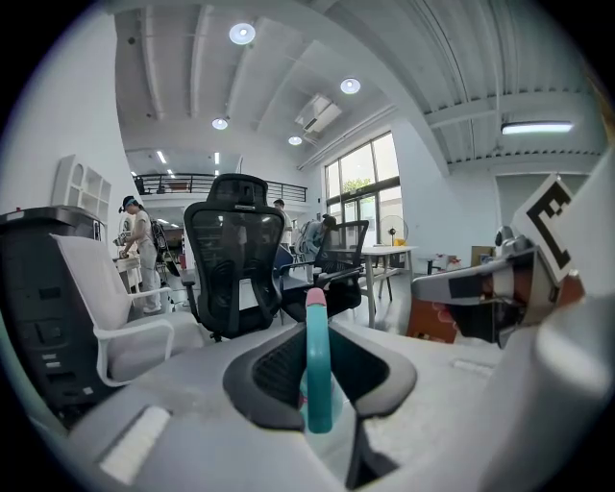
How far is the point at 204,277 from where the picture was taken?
0.612m

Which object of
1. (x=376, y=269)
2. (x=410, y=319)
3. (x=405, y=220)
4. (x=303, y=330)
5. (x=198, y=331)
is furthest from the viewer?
(x=405, y=220)

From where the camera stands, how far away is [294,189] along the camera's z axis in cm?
620.6

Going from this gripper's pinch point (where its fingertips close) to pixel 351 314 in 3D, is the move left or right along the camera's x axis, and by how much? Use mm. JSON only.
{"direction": "right", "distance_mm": 477}

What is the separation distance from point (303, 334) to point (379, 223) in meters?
4.675

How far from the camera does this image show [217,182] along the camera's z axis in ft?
1.922

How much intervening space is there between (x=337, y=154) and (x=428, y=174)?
10.835 ft

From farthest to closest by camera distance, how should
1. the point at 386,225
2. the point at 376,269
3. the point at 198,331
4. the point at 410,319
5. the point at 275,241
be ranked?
the point at 386,225
the point at 376,269
the point at 410,319
the point at 275,241
the point at 198,331

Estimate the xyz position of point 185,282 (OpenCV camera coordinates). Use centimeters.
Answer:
(-71.3, 19.8, 67.5)

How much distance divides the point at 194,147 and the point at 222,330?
250.31 inches

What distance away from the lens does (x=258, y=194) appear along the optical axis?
70.3cm

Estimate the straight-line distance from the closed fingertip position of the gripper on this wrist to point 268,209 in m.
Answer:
0.705

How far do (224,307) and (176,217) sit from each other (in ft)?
19.969

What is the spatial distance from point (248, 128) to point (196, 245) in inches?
259.89

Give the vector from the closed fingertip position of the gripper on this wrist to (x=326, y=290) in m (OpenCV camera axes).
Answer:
(0.117, 0.267, 0.964)

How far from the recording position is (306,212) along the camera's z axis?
21.448 feet

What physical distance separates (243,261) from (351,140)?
5.420m

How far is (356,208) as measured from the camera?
481.9 centimetres

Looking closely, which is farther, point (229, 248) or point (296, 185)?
point (296, 185)

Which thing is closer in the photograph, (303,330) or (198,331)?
(303,330)

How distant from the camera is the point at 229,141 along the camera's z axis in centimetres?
437.4

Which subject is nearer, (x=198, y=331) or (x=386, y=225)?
(x=198, y=331)

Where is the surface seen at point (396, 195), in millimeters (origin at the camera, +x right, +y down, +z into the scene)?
(2464, -1517, 3645)

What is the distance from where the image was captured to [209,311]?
0.597m

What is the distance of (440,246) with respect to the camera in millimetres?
2694

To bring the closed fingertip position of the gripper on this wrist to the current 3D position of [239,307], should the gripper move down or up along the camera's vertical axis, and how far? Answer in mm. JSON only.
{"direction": "down", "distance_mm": 238}

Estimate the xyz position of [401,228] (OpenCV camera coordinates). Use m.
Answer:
(2.424, -0.544, 3.466)
